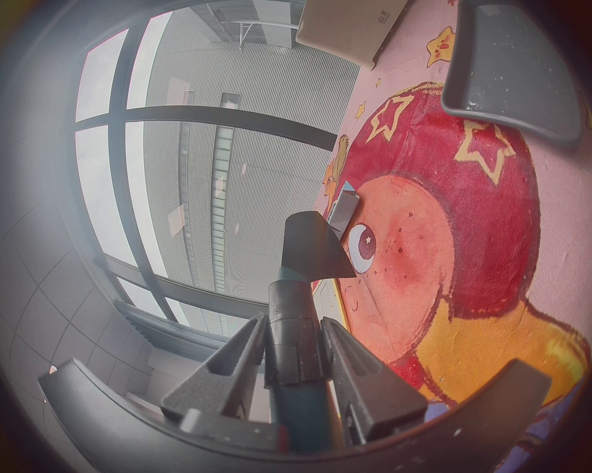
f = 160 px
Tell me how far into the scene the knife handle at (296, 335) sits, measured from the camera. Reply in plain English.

Along the camera's viewing axis, the knife handle at (296, 335) is 6.8 cm out.

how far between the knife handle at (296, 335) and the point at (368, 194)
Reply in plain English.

The knife handle at (296, 335) and the point at (368, 194) are 18.3 cm apart.

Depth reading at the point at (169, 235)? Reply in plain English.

The point at (169, 235) sits 97.9 cm from the camera.

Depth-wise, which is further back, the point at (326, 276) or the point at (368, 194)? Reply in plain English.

Of the point at (326, 276) and the point at (368, 194), the one sitting further away is the point at (368, 194).

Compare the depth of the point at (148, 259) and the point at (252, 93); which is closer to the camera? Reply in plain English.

Of the two, the point at (148, 259) and the point at (252, 93), the one nearest the camera is the point at (252, 93).

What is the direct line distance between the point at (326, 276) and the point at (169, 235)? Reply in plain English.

Straight-line distance, the point at (326, 276) to the point at (169, 235): 127.0 cm.

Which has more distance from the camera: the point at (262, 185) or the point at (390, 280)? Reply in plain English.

Of the point at (390, 280) and the point at (262, 185), the one with the larger depth is the point at (262, 185).

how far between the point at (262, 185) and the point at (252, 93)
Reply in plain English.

Measured point to point, the point at (262, 185) and the point at (252, 93) are 44.9 cm apart.

